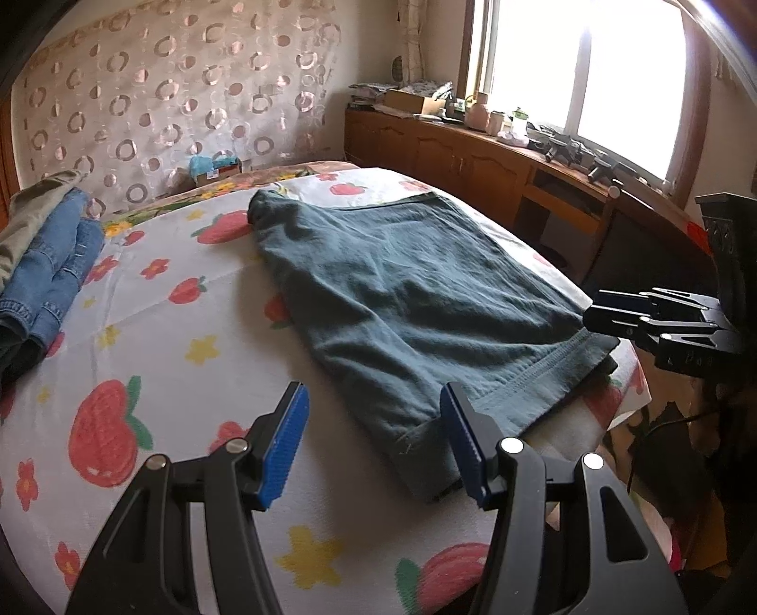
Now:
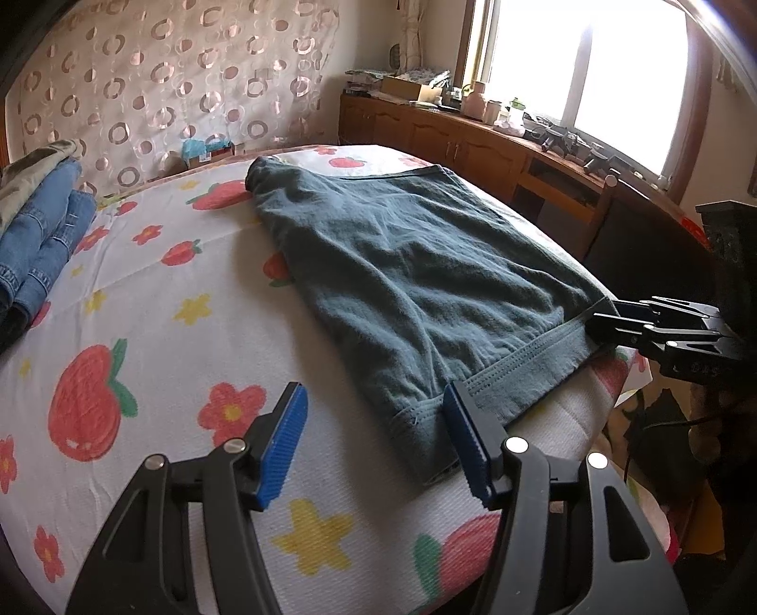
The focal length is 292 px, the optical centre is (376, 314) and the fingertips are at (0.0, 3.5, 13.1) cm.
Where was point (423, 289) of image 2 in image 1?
[416, 329]
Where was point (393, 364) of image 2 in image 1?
[389, 397]
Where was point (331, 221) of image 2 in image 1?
[327, 264]
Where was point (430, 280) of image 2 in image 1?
[423, 319]
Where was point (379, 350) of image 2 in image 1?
[375, 385]
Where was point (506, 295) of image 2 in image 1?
[498, 330]
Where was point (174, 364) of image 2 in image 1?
[186, 402]
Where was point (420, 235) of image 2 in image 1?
[415, 272]
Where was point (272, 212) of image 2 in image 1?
[272, 252]
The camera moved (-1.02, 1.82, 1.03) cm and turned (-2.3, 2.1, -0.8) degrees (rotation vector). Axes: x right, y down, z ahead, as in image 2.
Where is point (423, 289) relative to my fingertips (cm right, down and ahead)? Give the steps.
Same point in image 1: (416, 329)
Lens distortion: small
Corrected for the turn = (416, 329) rotated by (2.3, -2.1, 0.8) degrees = (405, 318)
Disparity in y = 318 - 289 = 29 px
Pixels from centre = 318 - 314 = 4 px
Depth = (focal length * move down - pixels from centre * move ahead) / disparity = (292 * 1.82 - 4 * 1.03) / 29 = (531.44 - 4.12) / 29 = 527.32 / 29 = 18.2 cm
Right of the camera = (x - centre x) * depth / focal length = (423 - 376) * 18.2 / 292 = 2.9 cm
Down from the camera = (y - centre y) * depth / focal length = (289 - 314) * 18.2 / 292 = -1.6 cm
From the fingertips = (right, down, depth) - fingertips = (2.9, -1.6, 18.2) - (0.0, 3.5, 13.1) = (2.9, -5.1, 5.1) cm
Between the fingers? no
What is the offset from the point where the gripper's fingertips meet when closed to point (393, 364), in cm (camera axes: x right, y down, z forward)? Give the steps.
Same point in image 1: (389, 397)
Lens distortion: too large to triangulate
Depth: about 12.5 cm
Right of the camera = (x - centre x) * depth / focal length = (393 - 376) * 12.5 / 292 = 0.7 cm
Down from the camera = (y - centre y) * depth / focal length = (364 - 314) * 12.5 / 292 = 2.1 cm
From the fingertips = (right, down, depth) - fingertips = (0.7, 2.1, 12.5) - (0.0, 3.5, 13.1) = (0.7, -1.4, -0.6) cm
Between the fingers? maybe
